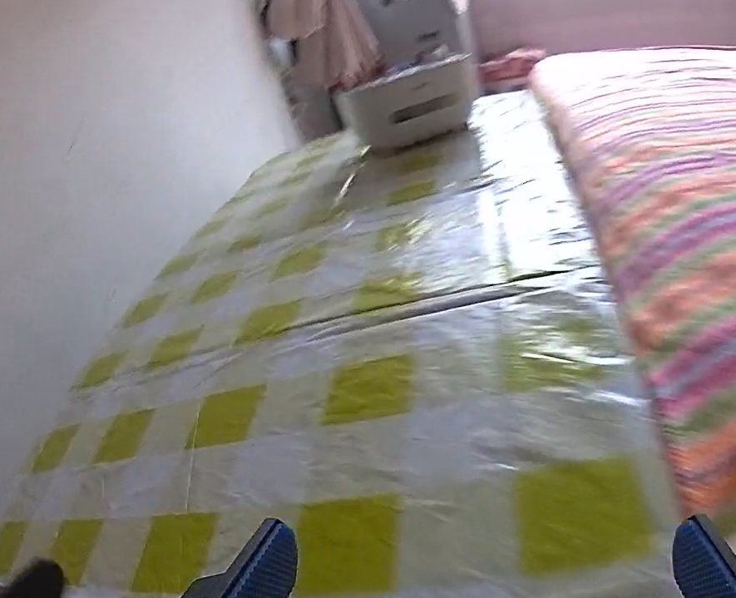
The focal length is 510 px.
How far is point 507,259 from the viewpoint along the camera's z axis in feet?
1.274

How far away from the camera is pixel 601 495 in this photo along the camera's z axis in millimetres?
190

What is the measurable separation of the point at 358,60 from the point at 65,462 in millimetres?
1635

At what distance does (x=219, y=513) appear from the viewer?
0.269 m

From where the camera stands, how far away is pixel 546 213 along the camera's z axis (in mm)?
438

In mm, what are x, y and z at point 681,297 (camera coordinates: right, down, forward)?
(215, -8, 308)

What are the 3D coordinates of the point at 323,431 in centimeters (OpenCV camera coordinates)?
(-2.8, 7.6, 29.5)

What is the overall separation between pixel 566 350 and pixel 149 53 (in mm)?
1118

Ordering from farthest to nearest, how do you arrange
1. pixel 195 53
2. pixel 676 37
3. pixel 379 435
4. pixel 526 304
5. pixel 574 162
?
1. pixel 676 37
2. pixel 195 53
3. pixel 574 162
4. pixel 526 304
5. pixel 379 435

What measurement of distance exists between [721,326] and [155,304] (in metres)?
0.590

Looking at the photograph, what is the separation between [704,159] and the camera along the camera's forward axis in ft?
1.429

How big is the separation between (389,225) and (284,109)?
1.257 m

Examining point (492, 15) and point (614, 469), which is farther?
point (492, 15)

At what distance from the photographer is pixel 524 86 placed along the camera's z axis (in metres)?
2.026

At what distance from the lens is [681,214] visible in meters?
0.371

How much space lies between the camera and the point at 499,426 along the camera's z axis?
0.247 m

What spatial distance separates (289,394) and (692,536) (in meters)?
0.284

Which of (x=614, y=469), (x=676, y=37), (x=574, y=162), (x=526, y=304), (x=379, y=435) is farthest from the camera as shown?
(x=676, y=37)

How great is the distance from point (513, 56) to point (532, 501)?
2.285 metres

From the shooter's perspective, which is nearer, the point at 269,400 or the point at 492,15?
the point at 269,400

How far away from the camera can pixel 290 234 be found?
0.614m

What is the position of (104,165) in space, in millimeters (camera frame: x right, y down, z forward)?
(-507, -267, 857)

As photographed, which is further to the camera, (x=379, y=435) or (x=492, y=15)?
(x=492, y=15)
